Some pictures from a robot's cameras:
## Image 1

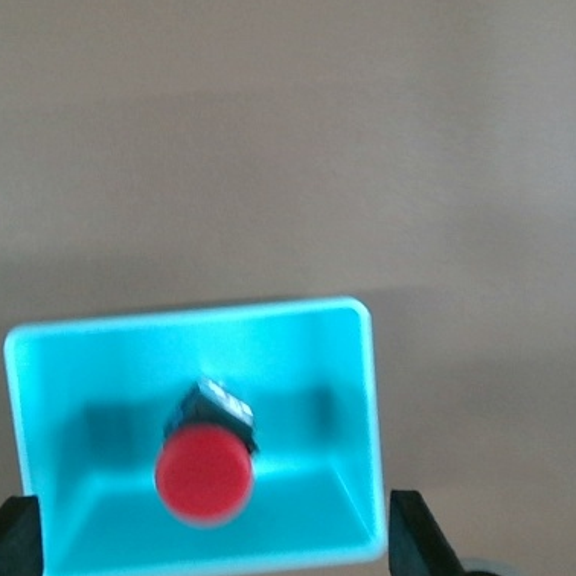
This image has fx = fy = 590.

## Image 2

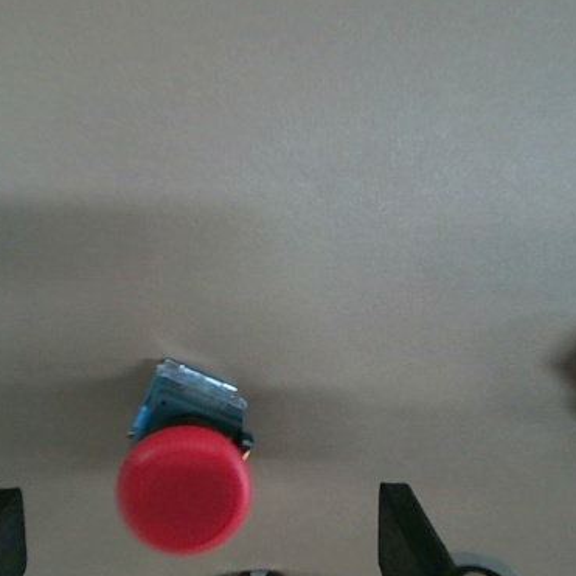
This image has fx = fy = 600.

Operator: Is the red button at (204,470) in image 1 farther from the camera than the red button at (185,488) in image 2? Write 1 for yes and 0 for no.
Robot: 1
